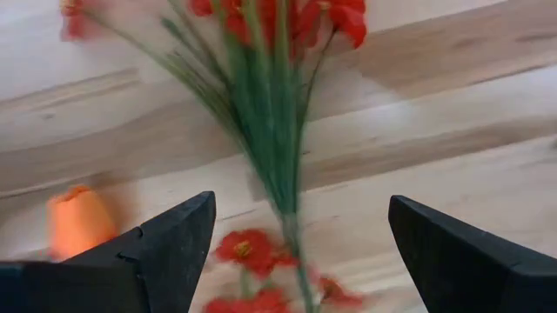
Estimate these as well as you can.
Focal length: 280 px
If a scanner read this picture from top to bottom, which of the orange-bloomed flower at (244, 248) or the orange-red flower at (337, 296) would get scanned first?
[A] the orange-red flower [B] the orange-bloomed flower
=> [B]
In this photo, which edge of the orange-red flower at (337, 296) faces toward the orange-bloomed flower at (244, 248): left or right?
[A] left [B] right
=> [A]
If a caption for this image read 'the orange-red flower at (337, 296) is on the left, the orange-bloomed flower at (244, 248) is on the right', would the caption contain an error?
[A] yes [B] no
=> [A]
